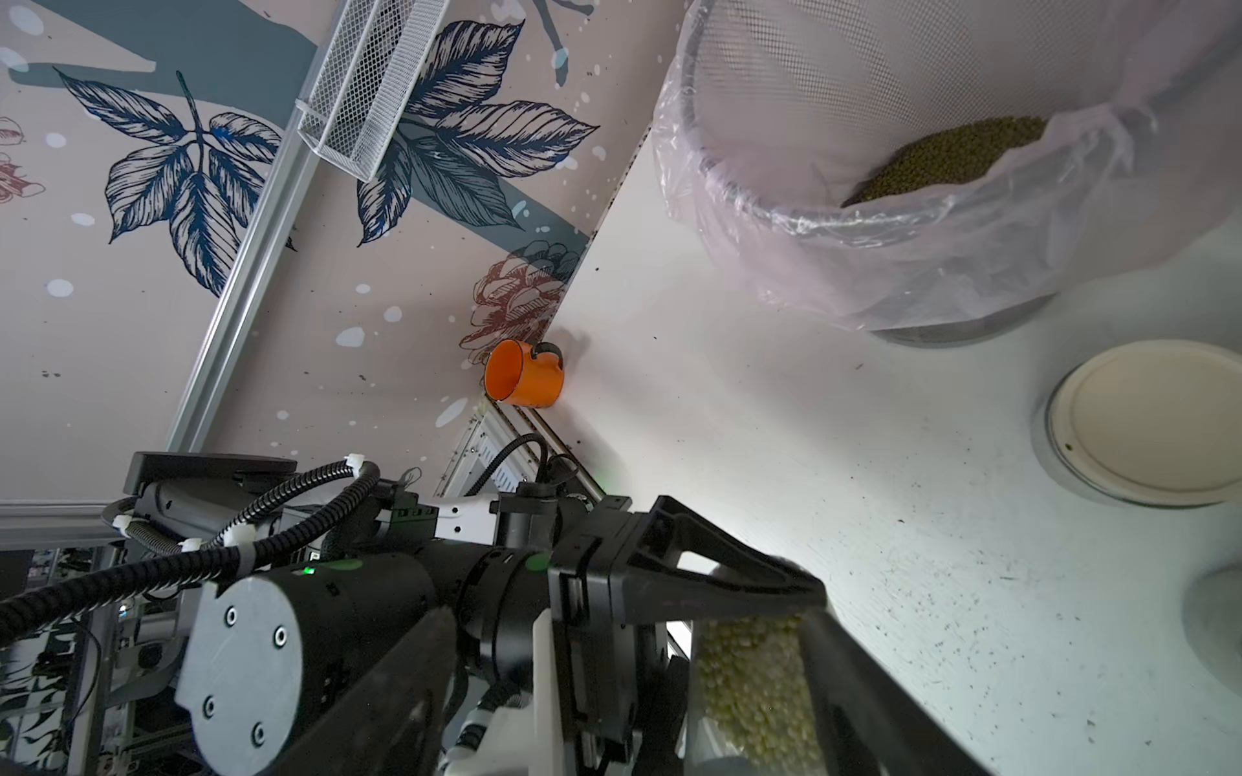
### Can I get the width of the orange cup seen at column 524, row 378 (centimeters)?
11.6 centimeters

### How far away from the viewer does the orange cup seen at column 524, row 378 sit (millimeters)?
600 millimeters

